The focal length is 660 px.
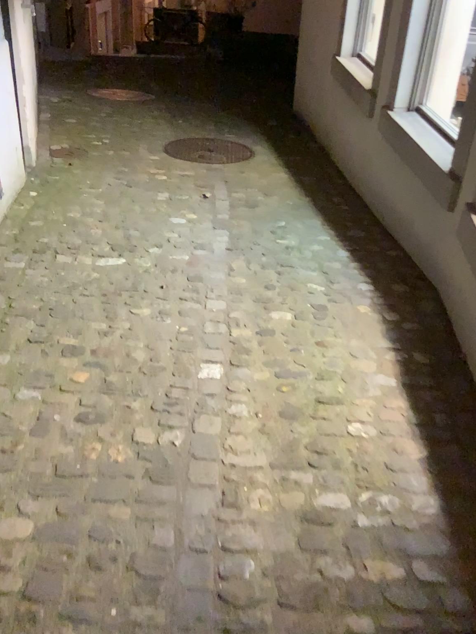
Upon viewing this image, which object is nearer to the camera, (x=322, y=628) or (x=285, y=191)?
(x=322, y=628)

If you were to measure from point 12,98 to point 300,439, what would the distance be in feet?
9.02

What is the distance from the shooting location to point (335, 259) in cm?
326

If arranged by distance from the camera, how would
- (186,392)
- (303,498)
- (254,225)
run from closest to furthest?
(303,498), (186,392), (254,225)

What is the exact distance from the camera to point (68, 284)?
2858mm

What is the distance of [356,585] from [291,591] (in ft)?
0.50

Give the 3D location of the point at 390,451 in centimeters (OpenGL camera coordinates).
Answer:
(45, -40, -191)

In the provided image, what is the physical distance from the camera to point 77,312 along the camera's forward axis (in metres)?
2.63

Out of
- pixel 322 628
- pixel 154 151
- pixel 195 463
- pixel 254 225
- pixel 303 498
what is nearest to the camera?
pixel 322 628

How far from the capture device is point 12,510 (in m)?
1.66

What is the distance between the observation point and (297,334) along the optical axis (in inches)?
100

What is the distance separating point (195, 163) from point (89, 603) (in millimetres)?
3730

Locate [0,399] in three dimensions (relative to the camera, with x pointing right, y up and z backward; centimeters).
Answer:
(-75, -26, -208)

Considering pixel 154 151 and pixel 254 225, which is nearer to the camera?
pixel 254 225

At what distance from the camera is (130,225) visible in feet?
11.6

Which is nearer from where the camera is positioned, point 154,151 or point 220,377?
point 220,377

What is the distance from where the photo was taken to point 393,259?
3.30 m

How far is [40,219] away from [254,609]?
2.63 m

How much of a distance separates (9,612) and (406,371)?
1490 mm

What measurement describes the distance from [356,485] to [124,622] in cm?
72

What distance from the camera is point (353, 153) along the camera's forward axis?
14.4 feet

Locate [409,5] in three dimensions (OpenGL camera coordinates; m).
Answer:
(0.89, 1.61, -3.42)

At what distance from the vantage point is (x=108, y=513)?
1662 millimetres
